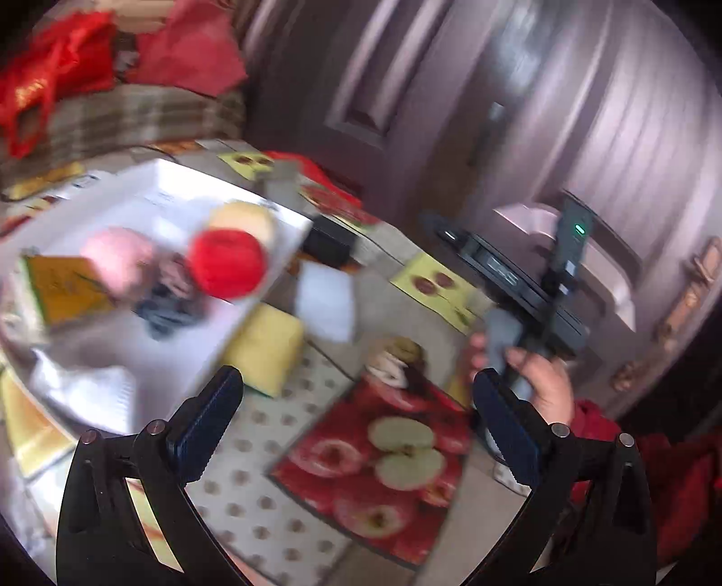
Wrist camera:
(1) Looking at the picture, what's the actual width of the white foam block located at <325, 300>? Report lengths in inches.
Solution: 2.1 inches or so.
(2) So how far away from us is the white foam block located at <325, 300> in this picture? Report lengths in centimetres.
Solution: 24.6 centimetres or so.
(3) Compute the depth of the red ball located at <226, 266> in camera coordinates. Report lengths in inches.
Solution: I'd estimate 7.5 inches.
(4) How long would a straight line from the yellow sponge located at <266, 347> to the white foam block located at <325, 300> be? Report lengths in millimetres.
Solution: ~82 millimetres
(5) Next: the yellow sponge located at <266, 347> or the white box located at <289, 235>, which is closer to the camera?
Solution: The yellow sponge is the nearer one.
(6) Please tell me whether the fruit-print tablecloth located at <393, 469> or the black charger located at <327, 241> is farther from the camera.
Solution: That would be the black charger.
